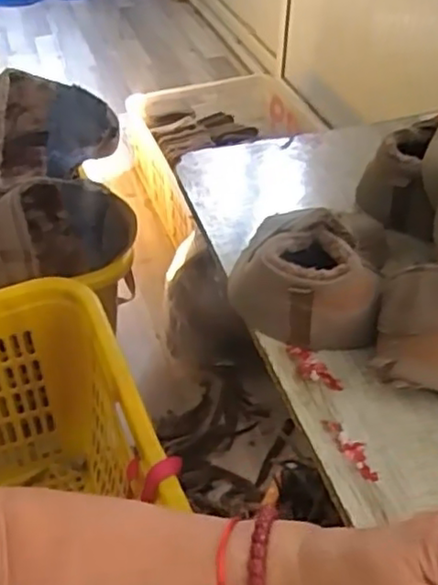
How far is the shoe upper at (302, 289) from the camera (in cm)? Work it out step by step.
Endpoints: (227, 280), (381, 280)
Physical size: about 15.1 cm
Size in pixels = 381 - 227 = 154 px
Focal length: about 660 px
Depth = focal length * physical size / size in pixels = 660 * 15.1 / 154 = 64.7 cm
